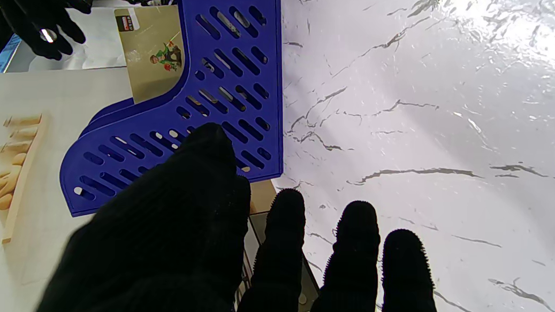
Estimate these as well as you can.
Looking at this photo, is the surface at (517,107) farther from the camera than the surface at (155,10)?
No
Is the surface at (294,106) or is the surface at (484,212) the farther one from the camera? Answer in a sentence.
I think the surface at (294,106).
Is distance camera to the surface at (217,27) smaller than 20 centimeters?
No
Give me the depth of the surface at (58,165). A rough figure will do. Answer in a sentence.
Its depth is about 72 centimeters.
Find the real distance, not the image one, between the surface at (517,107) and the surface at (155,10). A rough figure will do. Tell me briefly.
Around 46 centimeters.
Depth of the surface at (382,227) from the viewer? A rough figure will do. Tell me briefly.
25 centimeters from the camera.
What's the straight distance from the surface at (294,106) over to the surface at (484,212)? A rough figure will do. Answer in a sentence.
They're about 26 centimeters apart.
